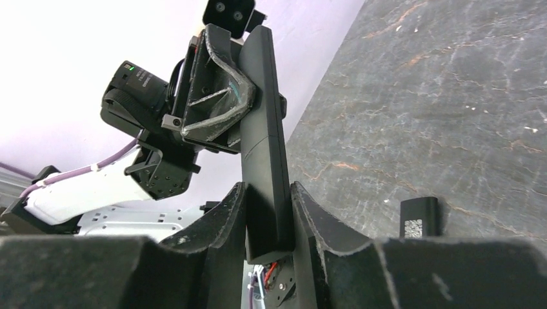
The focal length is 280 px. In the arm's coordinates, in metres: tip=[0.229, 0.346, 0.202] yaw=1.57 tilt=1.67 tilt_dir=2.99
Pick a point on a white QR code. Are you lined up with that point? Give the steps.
White QR code: pixel (413, 224)
Where the gripper would land if it went straight down: (269, 186)
Error right in the picture ≈ -0.027 m (measured in the arm's xy plane; from this camera angle, the point appears right of the landing spot)
Error up in the picture ≈ 0.058 m (measured in the arm's xy plane; from this camera angle, the point appears below the landing spot)
Picture right, in the arm's axes = (cos(yaw), sin(yaw)) = (cos(1.57), sin(1.57)) = (0.001, 1.000)
Picture up, in the arm's axes = (-sin(yaw), cos(yaw)) = (-1.000, 0.001)
Move = error right × picture right + error up × picture up = -0.027 × (0.001, 1.000) + 0.058 × (-1.000, 0.001) = (-0.058, -0.027) m
New position = tip + move = (0.229, 0.346) + (-0.058, -0.027) = (0.171, 0.319) m
Length of the move = √((-0.058)² + (-0.027)²) = 0.064 m
Lined up (within 0.02 m)? 0.064 ≥ 0.02, so no
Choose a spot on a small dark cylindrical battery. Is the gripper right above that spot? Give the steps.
Small dark cylindrical battery: pixel (420, 209)
Where the gripper would land if it went straight down: (269, 186)
Error right in the picture ≈ -0.013 m (measured in the arm's xy plane; from this camera angle, the point appears right of the landing spot)
Error up in the picture ≈ 0.067 m (measured in the arm's xy plane; from this camera angle, the point appears below the landing spot)
Picture right, in the arm's axes = (cos(yaw), sin(yaw)) = (cos(1.57), sin(1.57)) = (0.001, 1.000)
Picture up, in the arm's axes = (-sin(yaw), cos(yaw)) = (-1.000, 0.001)
Move = error right × picture right + error up × picture up = -0.013 × (0.001, 1.000) + 0.067 × (-1.000, 0.001) = (-0.067, -0.013) m
New position = tip + move = (0.229, 0.346) + (-0.067, -0.013) = (0.162, 0.333) m
Length of the move = √((-0.067)² + (-0.013)²) = 0.068 m
Lined up (within 0.02 m)? 0.068 ≥ 0.02, so no
